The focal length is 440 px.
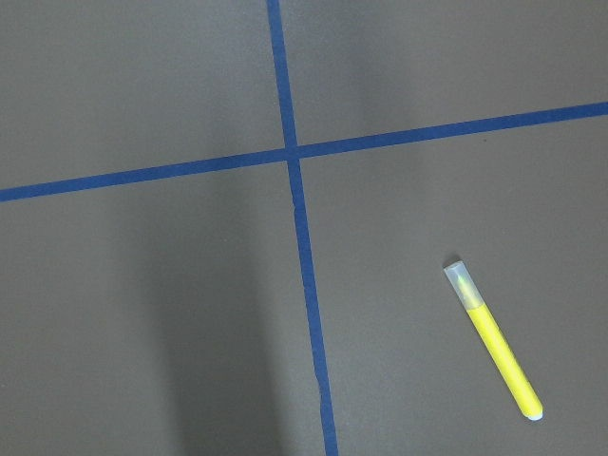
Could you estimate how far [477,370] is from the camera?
0.349m

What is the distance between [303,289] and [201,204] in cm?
10.7

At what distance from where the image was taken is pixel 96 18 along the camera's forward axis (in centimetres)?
35.9

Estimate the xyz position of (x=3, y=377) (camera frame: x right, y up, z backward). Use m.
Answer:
(-0.252, -0.127, -0.365)

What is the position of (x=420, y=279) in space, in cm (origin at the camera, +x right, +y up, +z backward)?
(9.3, -4.3, -35.0)

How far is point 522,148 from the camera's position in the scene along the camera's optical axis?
0.345 meters

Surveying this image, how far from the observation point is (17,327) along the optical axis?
14.35 inches

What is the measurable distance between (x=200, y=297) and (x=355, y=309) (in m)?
0.126

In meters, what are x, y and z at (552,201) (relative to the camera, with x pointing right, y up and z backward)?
(0.195, 0.019, -0.345)

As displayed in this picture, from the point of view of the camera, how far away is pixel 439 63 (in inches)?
13.68

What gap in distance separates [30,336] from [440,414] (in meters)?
0.342

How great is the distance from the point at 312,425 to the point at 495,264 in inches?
7.69

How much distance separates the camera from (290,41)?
0.353 m

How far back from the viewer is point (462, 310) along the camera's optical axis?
349 millimetres

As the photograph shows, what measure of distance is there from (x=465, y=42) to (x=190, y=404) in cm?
36.6

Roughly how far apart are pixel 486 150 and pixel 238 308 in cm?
23.5

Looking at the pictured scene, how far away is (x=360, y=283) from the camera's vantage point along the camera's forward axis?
0.352 meters

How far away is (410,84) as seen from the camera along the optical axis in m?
0.349
